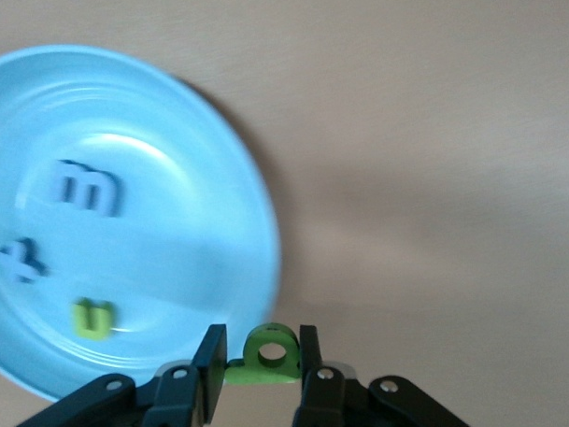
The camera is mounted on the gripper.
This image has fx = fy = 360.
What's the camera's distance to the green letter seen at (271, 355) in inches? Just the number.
6.2
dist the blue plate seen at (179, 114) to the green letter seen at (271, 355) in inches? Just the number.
4.8
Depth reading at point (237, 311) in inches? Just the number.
7.8
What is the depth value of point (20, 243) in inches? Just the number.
8.1
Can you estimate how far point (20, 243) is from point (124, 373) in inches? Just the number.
3.8
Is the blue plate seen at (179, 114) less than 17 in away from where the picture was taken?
yes
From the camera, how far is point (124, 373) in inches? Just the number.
8.5
